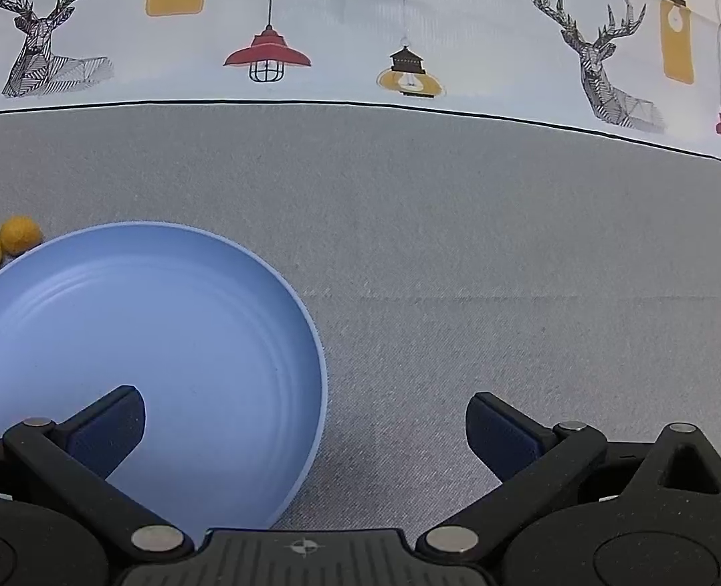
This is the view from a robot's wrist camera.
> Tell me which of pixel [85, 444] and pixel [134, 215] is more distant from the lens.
I think pixel [134, 215].
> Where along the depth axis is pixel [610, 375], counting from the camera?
27.7 cm, roughly.
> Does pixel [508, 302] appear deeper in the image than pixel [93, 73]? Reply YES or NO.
NO.
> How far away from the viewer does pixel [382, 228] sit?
That's 32.9 cm.
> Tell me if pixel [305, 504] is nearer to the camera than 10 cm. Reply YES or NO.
NO.
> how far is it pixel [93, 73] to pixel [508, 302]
Somewhere around 42.7 cm.
